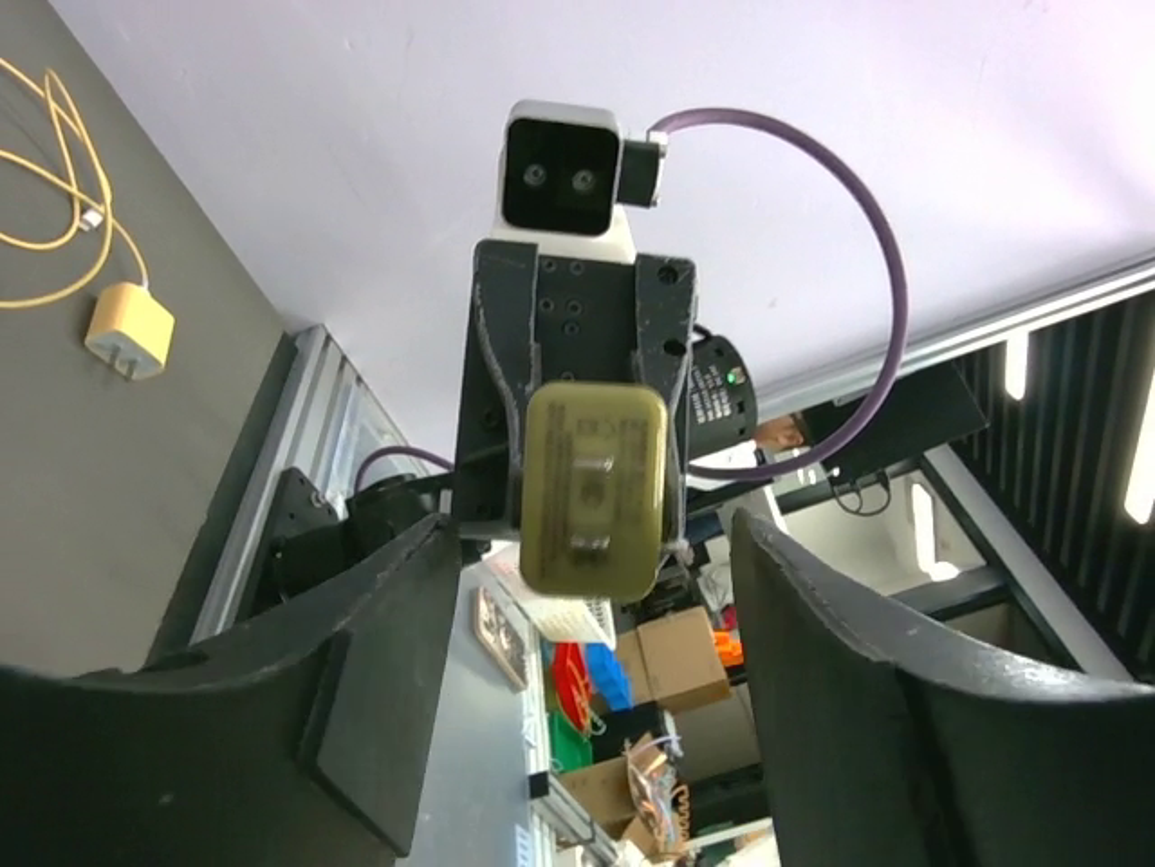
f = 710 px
Is the yellow adapter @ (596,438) less than 1.1 centimeters in width? True or false?
Answer: False.
For a robot that picked up the yellow adapter, which way would it carry it to reach the plug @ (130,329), left or right in the frame?
Answer: left
The yellow adapter is the target. Does the plug need to go farther from the camera or closer to it to reach it? Answer with one word.
Answer: closer
